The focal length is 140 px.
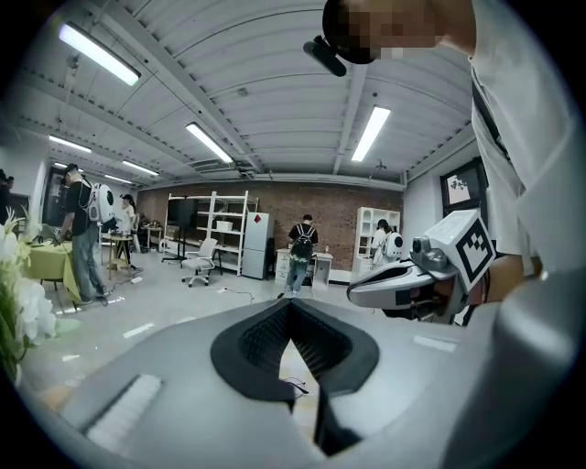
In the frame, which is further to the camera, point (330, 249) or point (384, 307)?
point (330, 249)

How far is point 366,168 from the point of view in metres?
3.078

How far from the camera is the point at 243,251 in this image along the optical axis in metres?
3.227

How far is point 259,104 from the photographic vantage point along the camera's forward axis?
158.9cm

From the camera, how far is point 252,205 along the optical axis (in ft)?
12.432

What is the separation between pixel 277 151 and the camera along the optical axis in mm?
2853

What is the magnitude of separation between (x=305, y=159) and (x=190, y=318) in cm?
370.3

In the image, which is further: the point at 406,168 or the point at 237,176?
the point at 237,176

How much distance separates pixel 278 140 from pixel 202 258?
2.720 metres

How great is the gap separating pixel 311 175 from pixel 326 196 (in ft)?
2.287

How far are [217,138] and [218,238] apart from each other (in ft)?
8.576

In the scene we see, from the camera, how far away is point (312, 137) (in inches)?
90.47

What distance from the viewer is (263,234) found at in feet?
9.942

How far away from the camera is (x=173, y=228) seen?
11.529 feet

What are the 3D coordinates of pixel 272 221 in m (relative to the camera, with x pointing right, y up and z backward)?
(-0.395, 0.234, -3.309)

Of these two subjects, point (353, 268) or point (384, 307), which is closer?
point (384, 307)

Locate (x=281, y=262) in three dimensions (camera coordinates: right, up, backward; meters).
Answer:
(-0.159, -0.699, -2.998)
